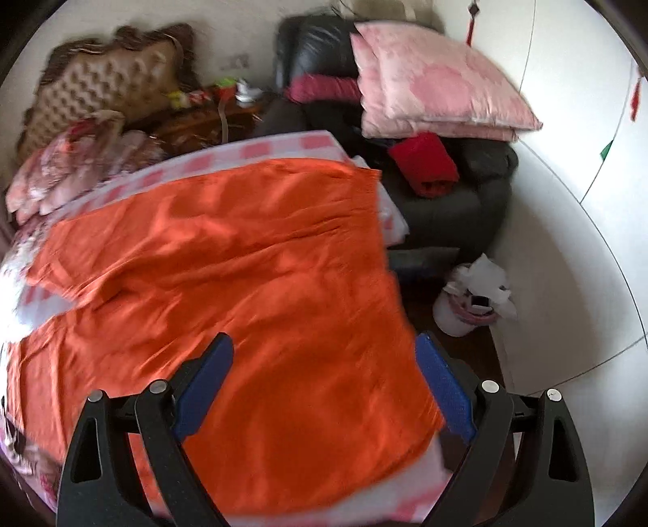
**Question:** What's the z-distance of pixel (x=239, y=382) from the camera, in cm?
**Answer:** 18.3 cm

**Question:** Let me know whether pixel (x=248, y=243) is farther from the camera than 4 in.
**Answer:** yes

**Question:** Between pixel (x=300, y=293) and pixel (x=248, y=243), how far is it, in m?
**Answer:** 0.082 m

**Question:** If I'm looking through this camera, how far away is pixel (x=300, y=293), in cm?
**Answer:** 22.3 cm

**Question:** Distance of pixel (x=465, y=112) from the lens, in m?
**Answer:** 0.503 m

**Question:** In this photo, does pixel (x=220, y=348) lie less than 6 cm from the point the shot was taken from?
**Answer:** no

